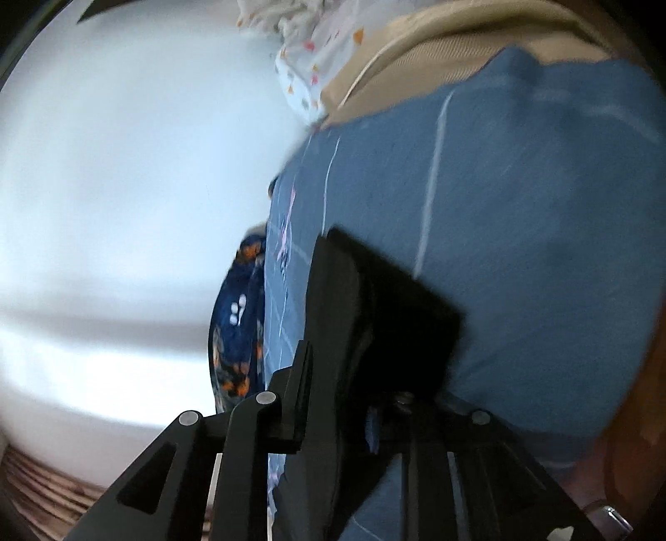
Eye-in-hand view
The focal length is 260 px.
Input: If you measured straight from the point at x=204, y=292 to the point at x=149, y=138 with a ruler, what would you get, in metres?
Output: approx 0.490 metres
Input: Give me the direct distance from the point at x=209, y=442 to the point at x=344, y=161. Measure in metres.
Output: My estimate is 0.190 metres.
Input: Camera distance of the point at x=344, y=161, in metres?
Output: The camera is 0.179 metres from the point at x=344, y=161.
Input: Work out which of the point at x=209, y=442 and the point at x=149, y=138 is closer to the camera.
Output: It's the point at x=209, y=442.
